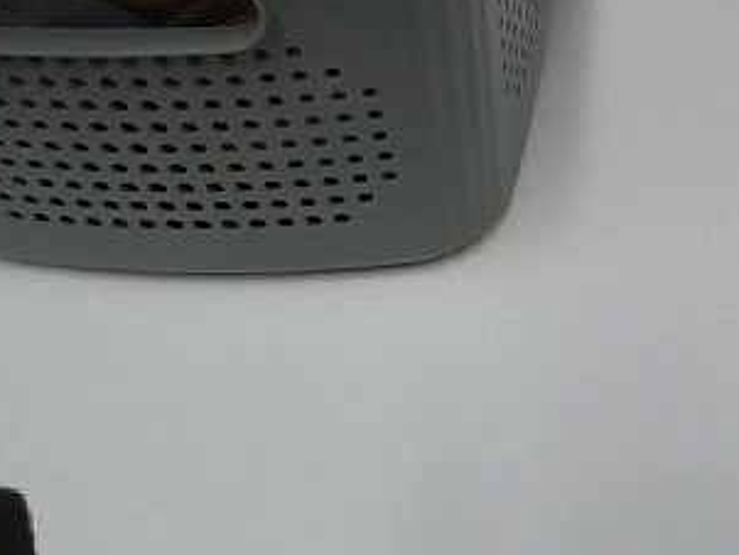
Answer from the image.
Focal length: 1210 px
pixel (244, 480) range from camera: 432 mm.
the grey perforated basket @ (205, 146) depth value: 432 mm.
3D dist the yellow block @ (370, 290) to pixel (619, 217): No yellow block in view.
